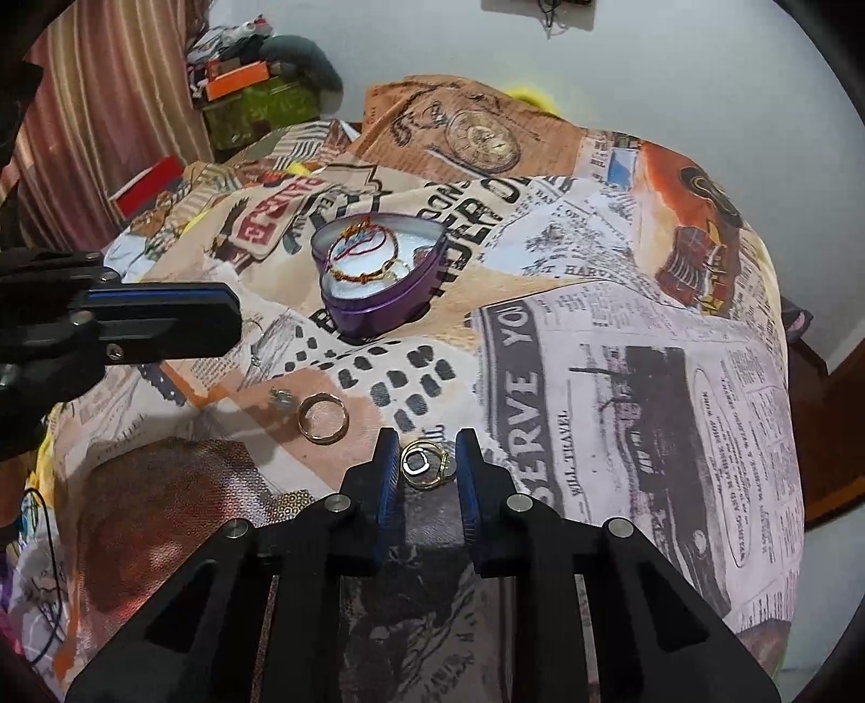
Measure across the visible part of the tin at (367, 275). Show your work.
Real span ≈ 8.9 cm
Edges: (319, 286), (448, 258)
Span in the image = sqrt((448 - 319)^2 + (286 - 258)^2) = 132 px
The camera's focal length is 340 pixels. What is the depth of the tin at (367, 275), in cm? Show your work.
Depth = focal length * real span / span in the image = 340 * 8.9 / 132 = 22.9 cm
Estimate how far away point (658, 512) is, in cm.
11.7
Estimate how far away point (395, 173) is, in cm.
43.4
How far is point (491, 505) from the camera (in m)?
0.078
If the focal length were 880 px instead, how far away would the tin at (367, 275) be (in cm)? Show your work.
Depth = focal length * real span / span in the image = 880 * 8.9 / 132 = 59.3 cm
